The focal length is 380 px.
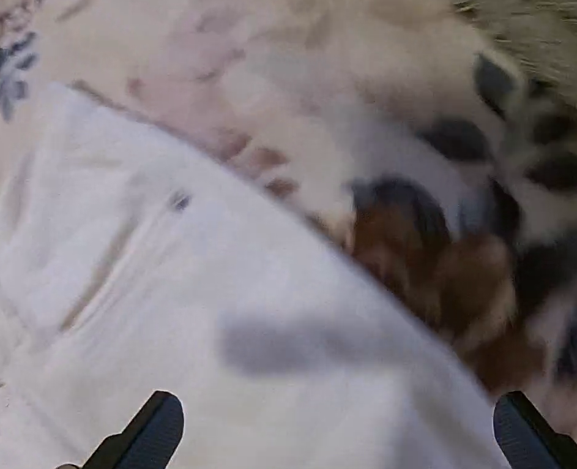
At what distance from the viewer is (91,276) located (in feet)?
0.64

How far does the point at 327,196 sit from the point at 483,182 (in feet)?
0.22

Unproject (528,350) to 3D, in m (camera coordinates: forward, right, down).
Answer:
(0.144, 0.112, 0.052)

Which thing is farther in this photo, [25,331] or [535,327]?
[25,331]

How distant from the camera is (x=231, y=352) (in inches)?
6.83

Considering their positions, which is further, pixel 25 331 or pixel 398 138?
pixel 25 331

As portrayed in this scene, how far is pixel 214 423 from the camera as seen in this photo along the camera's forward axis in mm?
172

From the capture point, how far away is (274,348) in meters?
0.17

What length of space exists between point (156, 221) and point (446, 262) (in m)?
0.14

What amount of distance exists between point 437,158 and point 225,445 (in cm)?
16.9

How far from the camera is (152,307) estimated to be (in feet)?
0.61

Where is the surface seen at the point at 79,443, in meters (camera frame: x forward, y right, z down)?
(0.198, -0.149, 0.134)

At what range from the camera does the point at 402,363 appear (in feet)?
0.49

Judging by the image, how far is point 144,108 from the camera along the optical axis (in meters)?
0.18

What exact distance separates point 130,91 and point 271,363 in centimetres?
15.6

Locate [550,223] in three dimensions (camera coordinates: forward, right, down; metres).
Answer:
(0.136, 0.114, -0.008)

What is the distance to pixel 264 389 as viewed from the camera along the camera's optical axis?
0.17 m

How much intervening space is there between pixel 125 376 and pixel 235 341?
0.269 feet

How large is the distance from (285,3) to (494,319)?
0.17 metres

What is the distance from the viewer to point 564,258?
0.14m
